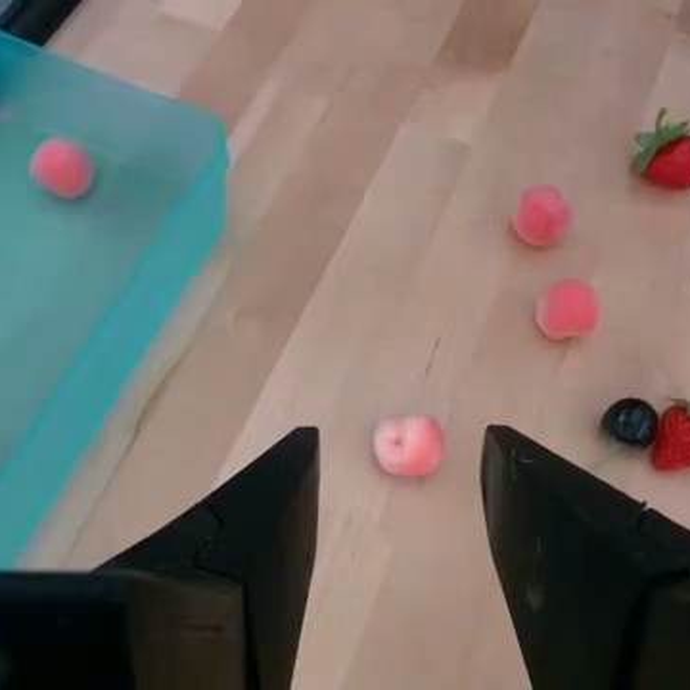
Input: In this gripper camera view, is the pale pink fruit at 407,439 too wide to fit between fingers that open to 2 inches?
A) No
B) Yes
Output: A
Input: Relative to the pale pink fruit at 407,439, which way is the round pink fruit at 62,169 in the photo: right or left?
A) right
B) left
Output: B
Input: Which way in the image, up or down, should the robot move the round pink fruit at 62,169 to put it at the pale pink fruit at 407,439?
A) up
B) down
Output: B
